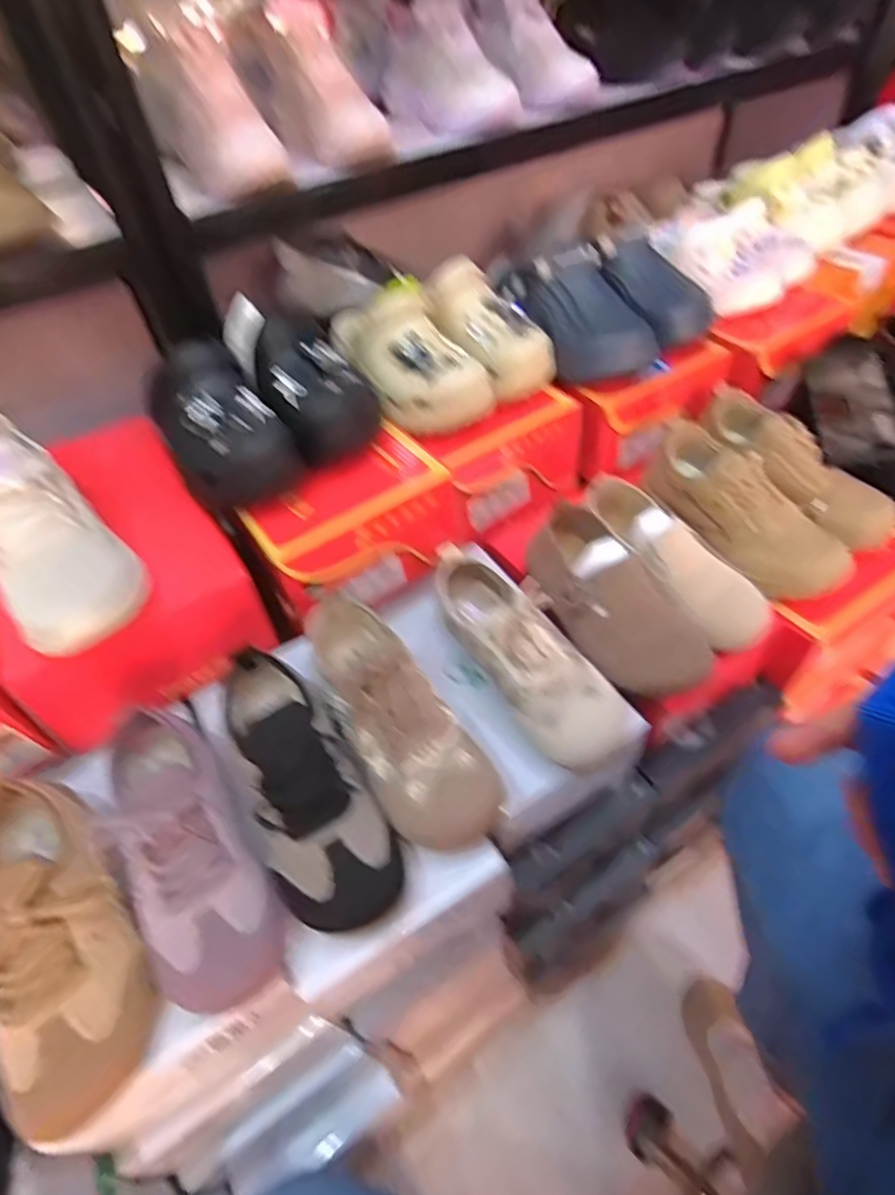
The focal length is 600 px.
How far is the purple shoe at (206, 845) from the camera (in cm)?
40.9
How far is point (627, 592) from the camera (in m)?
0.538
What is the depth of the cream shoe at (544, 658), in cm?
52.9
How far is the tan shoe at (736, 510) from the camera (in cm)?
61.1
